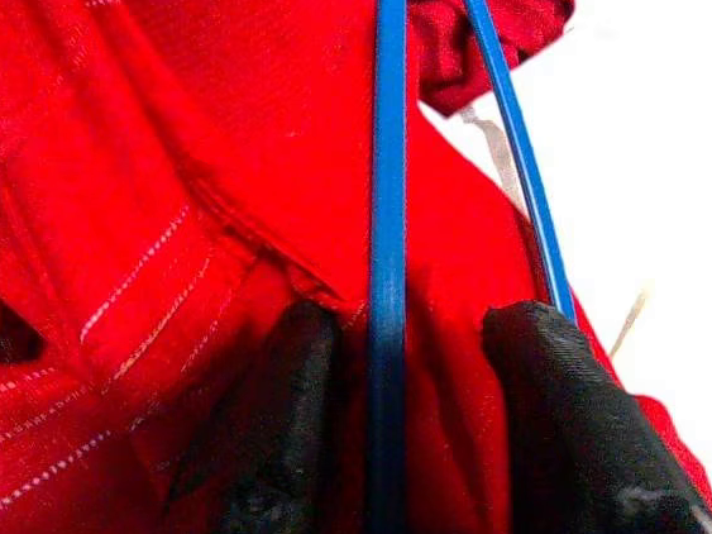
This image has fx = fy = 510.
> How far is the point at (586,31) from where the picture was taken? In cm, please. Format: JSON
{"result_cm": 23.0}
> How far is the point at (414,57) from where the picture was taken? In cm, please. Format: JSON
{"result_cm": 14.3}
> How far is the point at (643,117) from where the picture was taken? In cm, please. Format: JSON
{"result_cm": 23.5}
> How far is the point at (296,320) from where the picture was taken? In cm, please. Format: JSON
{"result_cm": 8.7}
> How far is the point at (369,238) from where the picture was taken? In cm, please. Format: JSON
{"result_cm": 10.2}
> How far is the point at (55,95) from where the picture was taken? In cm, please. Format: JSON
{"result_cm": 8.2}
